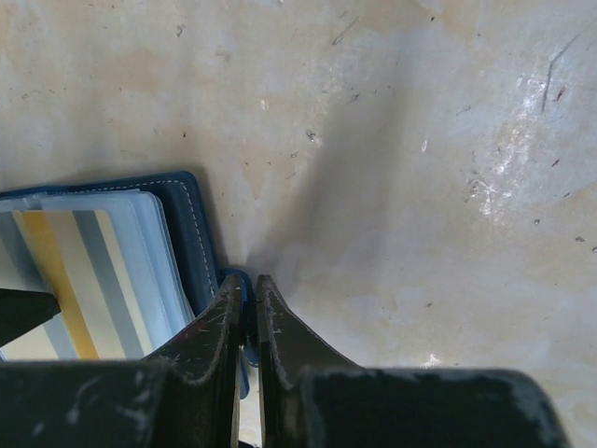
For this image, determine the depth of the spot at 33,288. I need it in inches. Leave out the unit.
7.2

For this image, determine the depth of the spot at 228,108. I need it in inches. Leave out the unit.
5.3

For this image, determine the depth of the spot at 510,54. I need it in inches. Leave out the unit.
4.4

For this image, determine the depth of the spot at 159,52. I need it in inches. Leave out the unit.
5.2

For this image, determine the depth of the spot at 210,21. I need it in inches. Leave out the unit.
4.9

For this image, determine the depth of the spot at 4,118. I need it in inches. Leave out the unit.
6.3

